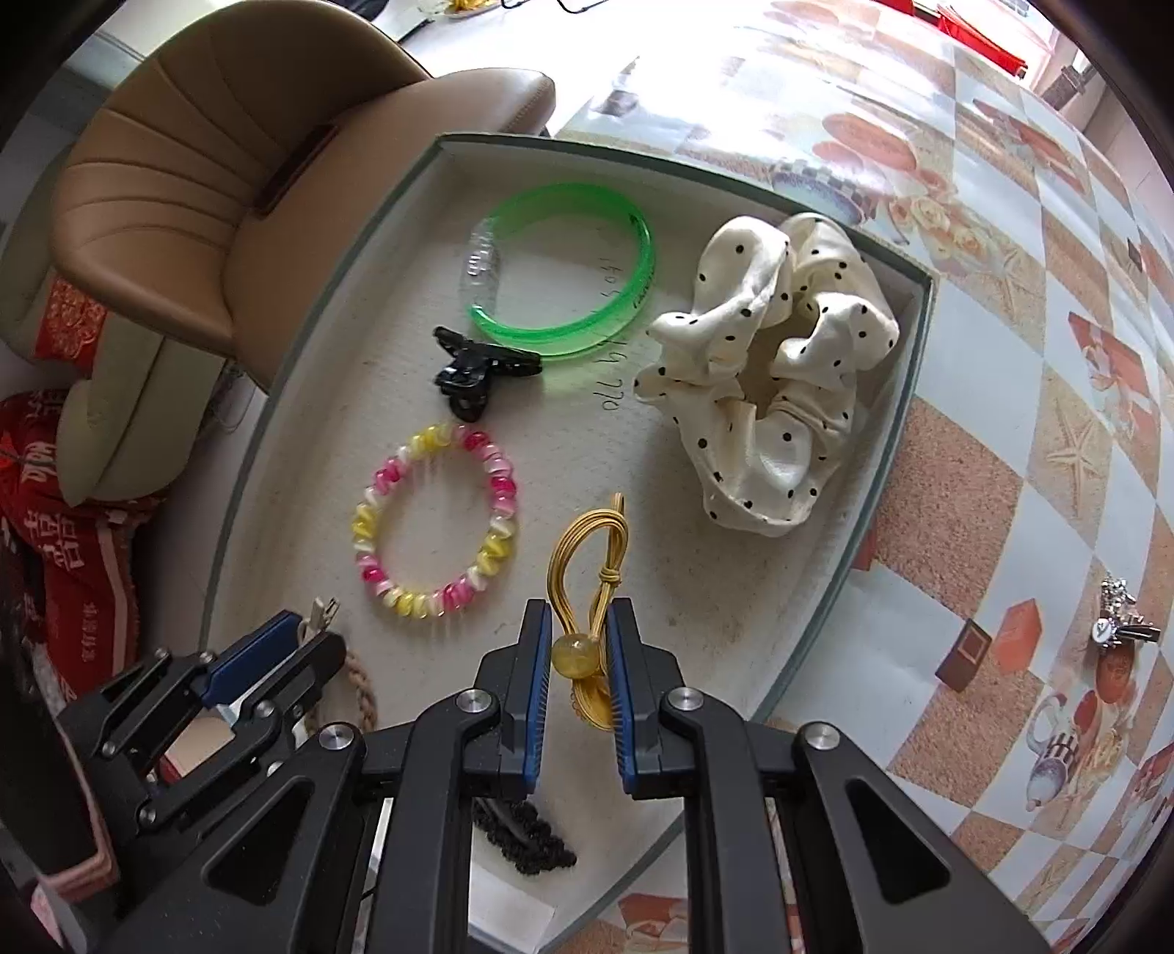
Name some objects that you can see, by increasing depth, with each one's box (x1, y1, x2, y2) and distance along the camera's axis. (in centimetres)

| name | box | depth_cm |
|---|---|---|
| black hair claw clip | [434, 326, 542, 423] | 14.6 |
| colorful beaded bracelet | [351, 423, 517, 619] | 14.9 |
| green plastic bracelet | [462, 183, 655, 357] | 15.3 |

